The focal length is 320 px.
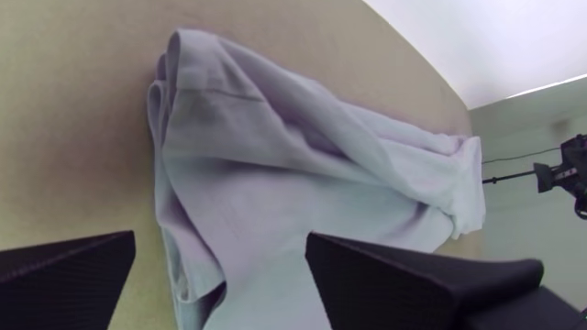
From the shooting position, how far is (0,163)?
87 millimetres

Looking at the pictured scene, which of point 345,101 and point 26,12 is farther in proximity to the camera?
point 345,101

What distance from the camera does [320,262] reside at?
9.9 cm

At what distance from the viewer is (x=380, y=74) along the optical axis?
1.169 feet

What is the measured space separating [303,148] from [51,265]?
0.146m

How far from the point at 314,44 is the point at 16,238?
255mm

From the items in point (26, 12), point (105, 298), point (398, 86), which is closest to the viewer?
point (105, 298)

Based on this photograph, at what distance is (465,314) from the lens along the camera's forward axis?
46 mm

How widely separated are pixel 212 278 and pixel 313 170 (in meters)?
0.089

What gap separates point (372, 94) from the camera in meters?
0.329

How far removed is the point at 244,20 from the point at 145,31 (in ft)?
0.257

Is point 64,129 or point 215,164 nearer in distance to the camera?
point 64,129

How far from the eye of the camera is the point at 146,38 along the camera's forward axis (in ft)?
0.479

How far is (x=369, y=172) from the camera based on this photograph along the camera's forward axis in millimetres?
232

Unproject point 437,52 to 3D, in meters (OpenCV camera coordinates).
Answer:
(0.321, -0.231, 0.600)

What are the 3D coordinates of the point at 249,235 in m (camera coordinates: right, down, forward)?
(-0.021, 0.036, 0.158)

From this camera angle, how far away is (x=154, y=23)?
15.1cm

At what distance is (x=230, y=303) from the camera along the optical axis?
14.7 centimetres

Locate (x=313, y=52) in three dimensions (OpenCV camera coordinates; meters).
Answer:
(0.019, -0.094, 0.258)

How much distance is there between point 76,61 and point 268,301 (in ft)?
0.529

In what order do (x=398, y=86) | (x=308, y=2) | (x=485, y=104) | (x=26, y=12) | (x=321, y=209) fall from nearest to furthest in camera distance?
(x=26, y=12), (x=321, y=209), (x=308, y=2), (x=398, y=86), (x=485, y=104)

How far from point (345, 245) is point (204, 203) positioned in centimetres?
7.8

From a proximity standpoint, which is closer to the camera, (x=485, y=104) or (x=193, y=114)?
(x=193, y=114)
